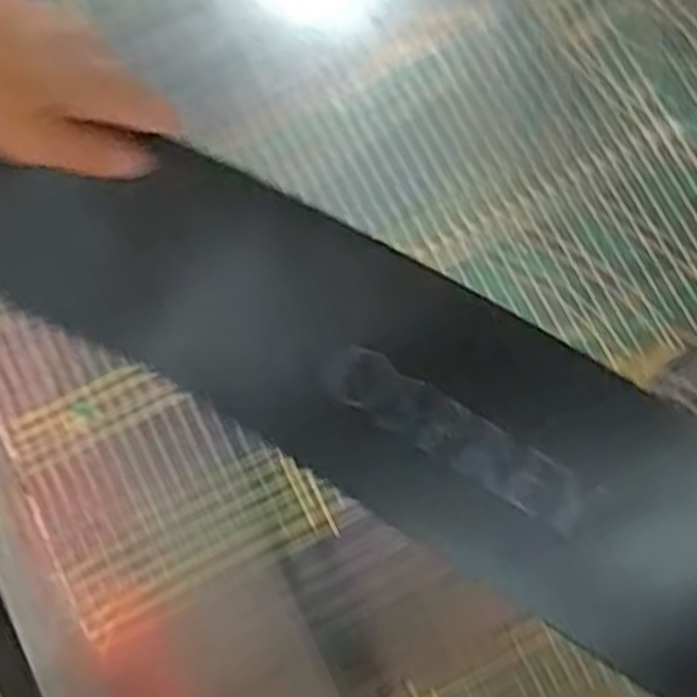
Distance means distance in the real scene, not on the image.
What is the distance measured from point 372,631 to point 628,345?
0.807 feet

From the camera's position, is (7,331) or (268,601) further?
(7,331)

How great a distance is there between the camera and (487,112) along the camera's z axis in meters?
0.631

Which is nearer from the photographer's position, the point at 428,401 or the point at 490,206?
the point at 428,401

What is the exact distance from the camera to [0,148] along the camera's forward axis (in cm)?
38.8

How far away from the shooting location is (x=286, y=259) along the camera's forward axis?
46.2 centimetres

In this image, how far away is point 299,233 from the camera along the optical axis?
0.459 metres

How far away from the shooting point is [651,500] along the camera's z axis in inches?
16.48

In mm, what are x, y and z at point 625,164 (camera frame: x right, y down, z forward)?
(191, -127, 610)

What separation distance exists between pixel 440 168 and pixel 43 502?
0.343 metres

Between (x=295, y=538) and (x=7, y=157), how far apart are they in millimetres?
296

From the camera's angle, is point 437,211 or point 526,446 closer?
point 526,446

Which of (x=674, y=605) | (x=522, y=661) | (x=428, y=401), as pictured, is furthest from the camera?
(x=522, y=661)

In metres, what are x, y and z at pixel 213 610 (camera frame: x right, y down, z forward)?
(-0.083, 0.164, 0.581)

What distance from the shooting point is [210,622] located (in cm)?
58.0

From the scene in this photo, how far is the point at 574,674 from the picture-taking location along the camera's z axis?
0.534 meters

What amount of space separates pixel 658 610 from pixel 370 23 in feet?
1.489

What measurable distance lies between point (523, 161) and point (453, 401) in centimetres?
23.5

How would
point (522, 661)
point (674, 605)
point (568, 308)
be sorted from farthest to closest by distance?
point (568, 308), point (522, 661), point (674, 605)

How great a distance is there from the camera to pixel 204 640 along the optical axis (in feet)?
1.895

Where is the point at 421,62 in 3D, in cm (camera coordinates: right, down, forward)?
(5.3, -20.2, 64.8)

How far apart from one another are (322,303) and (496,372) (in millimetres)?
94

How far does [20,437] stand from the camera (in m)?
0.626
